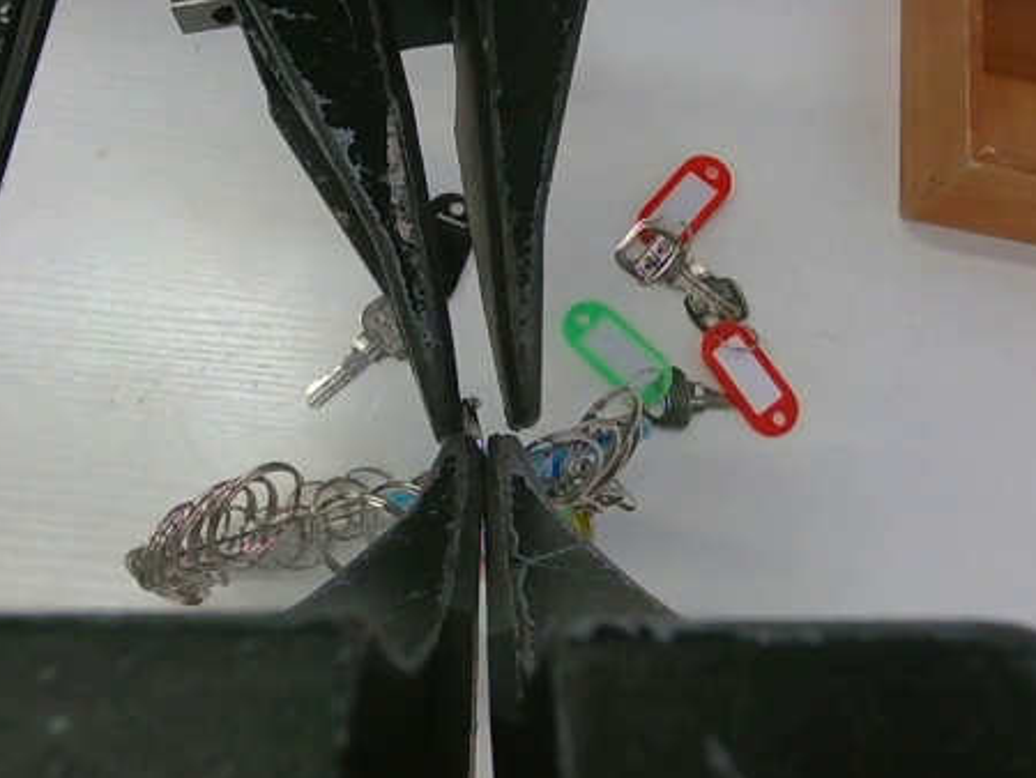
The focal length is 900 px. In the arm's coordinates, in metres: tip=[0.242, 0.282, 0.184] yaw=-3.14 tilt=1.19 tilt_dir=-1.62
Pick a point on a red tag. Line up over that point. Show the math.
Red tag: at (735, 357)
Where the gripper would land: (422, 546)
Gap right in the picture ~ 0.118 m
Gap up in the picture ~ 0.071 m
Picture right, in the arm's axes = (cos(yaw), sin(yaw)) = (cos(-3.14), sin(-3.14)) = (-1.000, -0.002)
Picture up, in the arm's axes = (-sin(yaw), cos(yaw)) = (0.002, -1.000)
Move = gap right * picture right + gap up * picture up = 0.118 * (-1.000, -0.002) + 0.071 * (0.002, -1.000) = (-0.118, -0.071) m
New position = tip + move = (0.242, 0.282) + (-0.118, -0.071) = (0.124, 0.211) m
Length of the move = sqrt((-0.118)**2 + (-0.071)**2) = 0.138 m
Already lined up (within 0.02 m)? 0.138 >= 0.02, so no
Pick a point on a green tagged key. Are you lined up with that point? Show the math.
Green tagged key: at (627, 360)
Where the gripper would land: (422, 546)
Gap right in the picture ~ 0.076 m
Gap up in the picture ~ 0.070 m
Picture right, in the arm's axes = (cos(yaw), sin(yaw)) = (cos(-3.14), sin(-3.14)) = (-1.000, -0.002)
Picture up, in the arm's axes = (-sin(yaw), cos(yaw)) = (0.002, -1.000)
Move = gap right * picture right + gap up * picture up = 0.076 * (-1.000, -0.002) + 0.070 * (0.002, -1.000) = (-0.076, -0.070) m
New position = tip + move = (0.242, 0.282) + (-0.076, -0.070) = (0.166, 0.212) m
Length of the move = sqrt((-0.076)**2 + (-0.070)**2) = 0.103 m
Lined up (within 0.02 m)? 0.103 >= 0.02, so no
